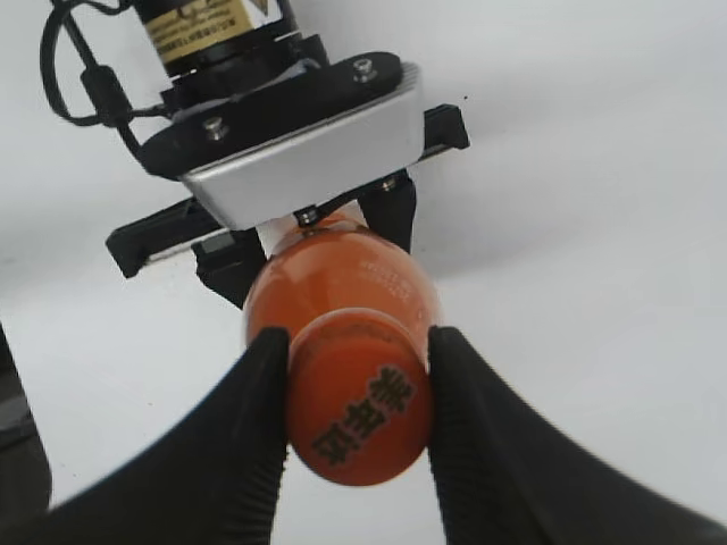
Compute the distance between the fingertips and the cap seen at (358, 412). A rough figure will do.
Approx. 2 cm

